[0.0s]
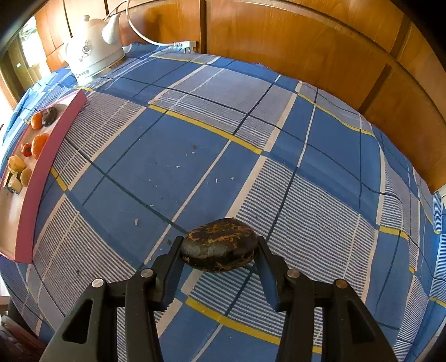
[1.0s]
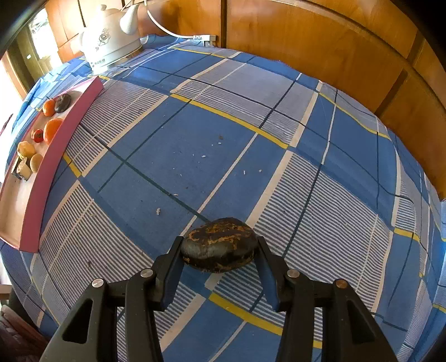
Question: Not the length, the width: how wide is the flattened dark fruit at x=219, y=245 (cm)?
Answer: 4.9

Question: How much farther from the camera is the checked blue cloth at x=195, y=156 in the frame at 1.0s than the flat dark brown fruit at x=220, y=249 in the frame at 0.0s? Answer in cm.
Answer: 6.4

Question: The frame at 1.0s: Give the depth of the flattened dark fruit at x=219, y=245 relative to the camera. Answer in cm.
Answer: 9.9

